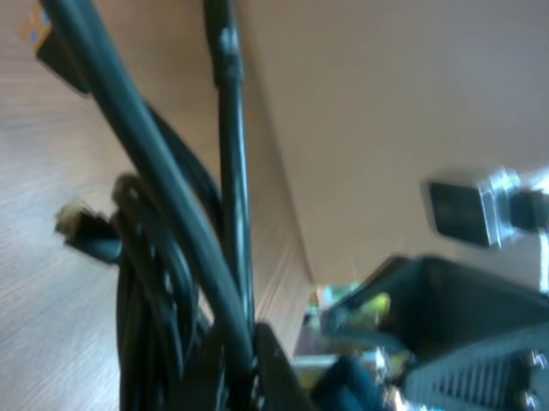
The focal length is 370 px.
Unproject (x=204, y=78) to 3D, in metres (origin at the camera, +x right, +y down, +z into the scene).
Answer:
(-0.103, -0.186, 0.534)

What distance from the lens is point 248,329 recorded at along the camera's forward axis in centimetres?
8.2

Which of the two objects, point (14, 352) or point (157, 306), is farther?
point (14, 352)

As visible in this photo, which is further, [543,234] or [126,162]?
[126,162]

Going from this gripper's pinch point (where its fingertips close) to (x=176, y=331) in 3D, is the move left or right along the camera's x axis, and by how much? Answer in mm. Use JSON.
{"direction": "left", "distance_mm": 18}

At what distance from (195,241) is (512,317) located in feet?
0.612

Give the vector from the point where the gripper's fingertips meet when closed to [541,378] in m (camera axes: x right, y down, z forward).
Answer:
(0.135, 0.048, 0.090)

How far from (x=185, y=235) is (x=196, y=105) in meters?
0.454

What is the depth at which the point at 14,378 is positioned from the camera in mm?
213

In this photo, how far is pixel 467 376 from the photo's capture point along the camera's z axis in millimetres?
179

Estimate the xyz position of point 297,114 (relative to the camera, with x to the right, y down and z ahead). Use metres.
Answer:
(0.050, -0.202, 0.830)

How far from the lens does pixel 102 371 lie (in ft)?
0.912

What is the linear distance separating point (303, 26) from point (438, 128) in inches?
13.57

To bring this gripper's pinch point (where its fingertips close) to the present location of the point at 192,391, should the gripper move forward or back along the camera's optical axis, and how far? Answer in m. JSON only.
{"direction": "back", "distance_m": 0.037}

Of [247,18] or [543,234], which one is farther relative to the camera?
[247,18]

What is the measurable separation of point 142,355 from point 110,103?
70 millimetres

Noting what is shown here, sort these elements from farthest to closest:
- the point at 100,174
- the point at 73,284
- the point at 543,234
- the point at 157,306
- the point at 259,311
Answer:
the point at 259,311
the point at 100,174
the point at 73,284
the point at 543,234
the point at 157,306

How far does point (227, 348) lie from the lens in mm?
78

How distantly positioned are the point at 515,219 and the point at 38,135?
12.26 inches

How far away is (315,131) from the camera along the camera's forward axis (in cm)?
83.3

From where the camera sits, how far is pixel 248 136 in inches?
26.62

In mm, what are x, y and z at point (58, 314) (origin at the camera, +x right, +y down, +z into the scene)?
(-153, 77, 249)

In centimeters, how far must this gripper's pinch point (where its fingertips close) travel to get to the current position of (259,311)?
52.2

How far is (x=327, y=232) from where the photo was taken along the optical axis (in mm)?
912

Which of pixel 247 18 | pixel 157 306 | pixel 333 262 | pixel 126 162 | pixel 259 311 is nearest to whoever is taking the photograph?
pixel 157 306

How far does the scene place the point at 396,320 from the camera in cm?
25.0

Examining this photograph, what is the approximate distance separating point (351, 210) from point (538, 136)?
38.0 cm
